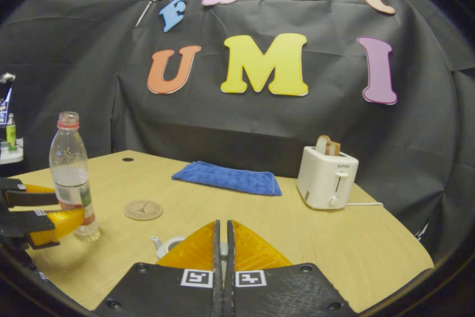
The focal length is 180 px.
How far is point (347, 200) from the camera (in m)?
0.397
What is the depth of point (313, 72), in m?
0.565
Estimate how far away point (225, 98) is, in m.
0.740
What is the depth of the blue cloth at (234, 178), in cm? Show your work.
Actual span ≈ 35.2 cm
Opposite edges: (181, 170), (278, 185)
Span in the image = √((278 − 181)² + (185 − 170)²) = 98 px
Distance from the camera = focal length × actual span ÷ span in the image = 180 × 35.2 ÷ 98 = 64.7 cm
